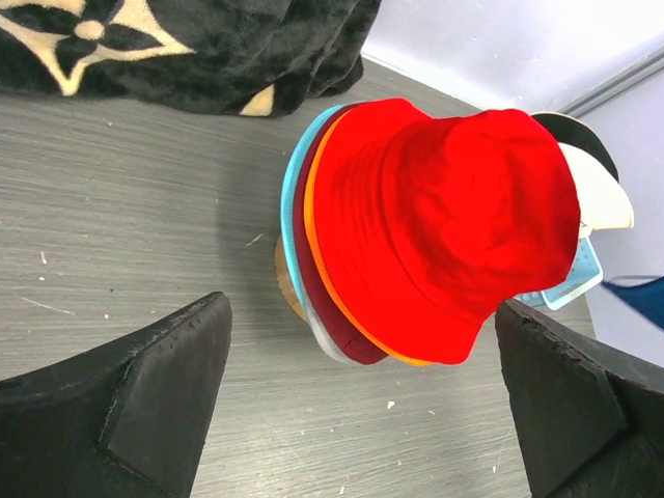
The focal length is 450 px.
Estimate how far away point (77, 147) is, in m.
0.402
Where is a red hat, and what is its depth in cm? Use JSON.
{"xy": [446, 201], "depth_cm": 31.2}
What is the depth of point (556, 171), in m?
0.328
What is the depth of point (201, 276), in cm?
43.3
